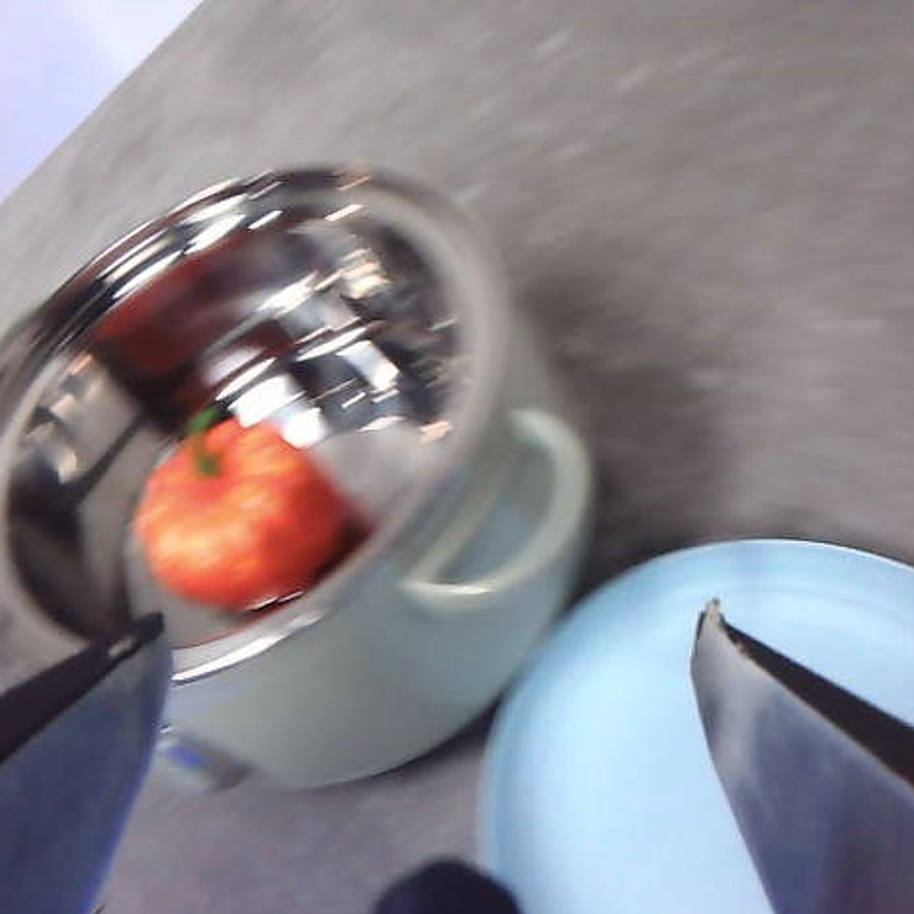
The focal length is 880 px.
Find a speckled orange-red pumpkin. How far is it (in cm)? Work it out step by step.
Position in the image: (239, 512)
Edge pixels: (167, 590), (304, 453)
Apparent span = √((304 − 167)² + (590 − 453)²) = 194 px
Real span ≈ 7.6 cm
Distance from the camera = focal length × real span ÷ apparent span = 880 × 7.6 ÷ 194 = 34.5 cm
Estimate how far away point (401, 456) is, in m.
0.433
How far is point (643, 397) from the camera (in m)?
0.420
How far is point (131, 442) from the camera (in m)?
0.419
